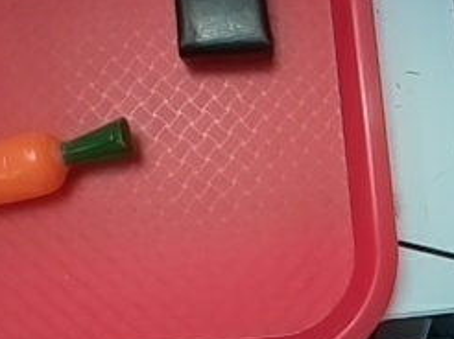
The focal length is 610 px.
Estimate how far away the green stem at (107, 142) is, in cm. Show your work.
Physical span ≈ 3.3 cm
Edges: (64, 157), (132, 134)
Span in pixels = √((132 − 64)² + (157 − 134)²) = 72 px
Distance from the camera = focal length × physical span ÷ span in pixels = 610 × 3.3 ÷ 72 = 28.0 cm
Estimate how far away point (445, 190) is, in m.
0.283
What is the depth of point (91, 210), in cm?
28.7
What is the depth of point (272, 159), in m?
0.288
